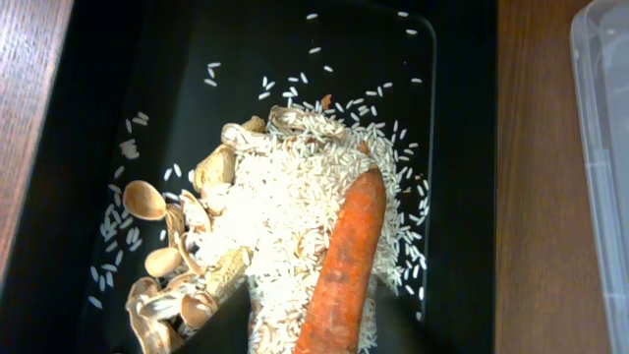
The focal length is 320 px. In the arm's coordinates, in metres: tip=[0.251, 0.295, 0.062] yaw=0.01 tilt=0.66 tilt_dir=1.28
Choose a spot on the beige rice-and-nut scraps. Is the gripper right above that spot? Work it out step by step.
Beige rice-and-nut scraps: at (266, 207)
Going straight down, the gripper lands at: (287, 270)
Gap right in the image ≈ -0.011 m
Gap up in the image ≈ 0.028 m
Image right, in the arm's axes = (cos(yaw), sin(yaw)) = (cos(0.01), sin(0.01)) = (1.000, 0.010)
Image up, in the arm's axes = (-sin(yaw), cos(yaw)) = (-0.010, 1.000)
Move = gap right × image right + gap up × image up = -0.011 × (1.000, 0.010) + 0.028 × (-0.010, 1.000) = (-0.011, 0.028) m
Goal = tip + move = (0.251, 0.295) + (-0.011, 0.028) = (0.240, 0.323) m
Distance to move = √((-0.011)² + 0.028²) = 0.030 m
Lined up (within 0.02 m)? 0.030 ≥ 0.02, so no
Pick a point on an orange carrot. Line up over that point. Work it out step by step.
Orange carrot: at (346, 260)
Going straight down, the gripper lands at: (287, 270)
Gap right in the image ≈ 0.024 m
Gap up in the image ≈ 0.005 m
Image right, in the arm's axes = (cos(yaw), sin(yaw)) = (cos(0.01), sin(0.01)) = (1.000, 0.010)
Image up, in the arm's axes = (-sin(yaw), cos(yaw)) = (-0.010, 1.000)
Move = gap right × image right + gap up × image up = 0.024 × (1.000, 0.010) + 0.005 × (-0.010, 1.000) = (0.024, 0.005) m
Goal = tip + move = (0.251, 0.295) + (0.024, 0.005) = (0.275, 0.300) m
Distance to move = √(0.024² + 0.005²) = 0.025 m
Lined up before the move (within 0.02 m)? 0.025 ≥ 0.02, so no
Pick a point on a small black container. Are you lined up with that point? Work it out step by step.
Small black container: at (462, 147)
Going straight down, the gripper lands at: (287, 270)
Gap right in the image ≈ 0.094 m
Gap up in the image ≈ 0.063 m
Image right, in the arm's axes = (cos(yaw), sin(yaw)) = (cos(0.01), sin(0.01)) = (1.000, 0.010)
Image up, in the arm's axes = (-sin(yaw), cos(yaw)) = (-0.010, 1.000)
Move = gap right × image right + gap up × image up = 0.094 × (1.000, 0.010) + 0.063 × (-0.010, 1.000) = (0.093, 0.064) m
Goal = tip + move = (0.251, 0.295) + (0.093, 0.064) = (0.344, 0.359) m
Distance to move = √(0.093² + 0.064²) = 0.113 m
Lined up (within 0.02 m)? 0.113 ≥ 0.02, so no
